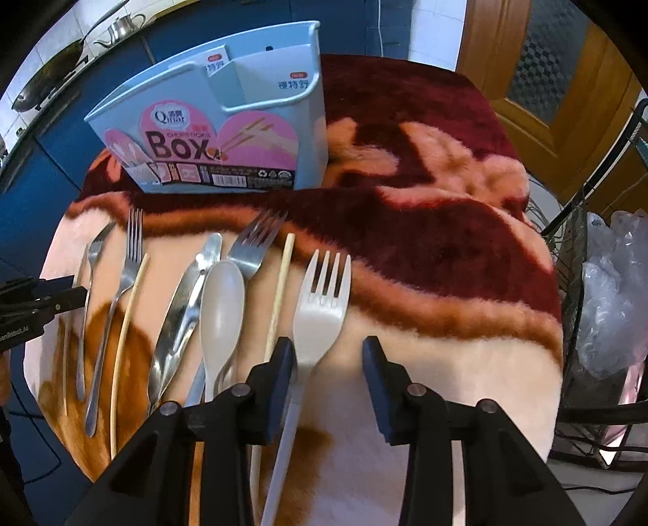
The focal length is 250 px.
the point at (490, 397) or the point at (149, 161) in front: The point at (490, 397)
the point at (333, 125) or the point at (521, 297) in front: The point at (521, 297)
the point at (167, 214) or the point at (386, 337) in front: The point at (386, 337)
